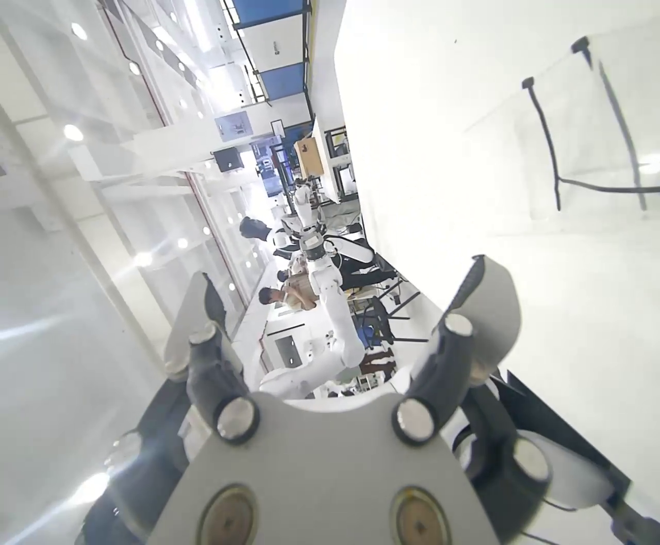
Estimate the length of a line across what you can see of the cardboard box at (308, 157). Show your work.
True size ≈ 27.4 cm
Opposite edges: (303, 139), (314, 175)
Size in the image = √((314 − 303)² + (175 − 139)²) = 38 px
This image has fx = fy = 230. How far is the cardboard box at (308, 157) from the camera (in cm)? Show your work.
Depth = focal length × true size ÷ size in the image = 230 × 27.4 ÷ 38 = 165.8 cm
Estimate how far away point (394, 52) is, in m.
0.34
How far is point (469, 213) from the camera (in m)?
0.28
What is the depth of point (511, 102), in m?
0.19
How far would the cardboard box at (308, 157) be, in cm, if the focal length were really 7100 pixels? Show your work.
Depth = focal length × true size ÷ size in the image = 7100 × 27.4 ÷ 38 = 5119.5 cm
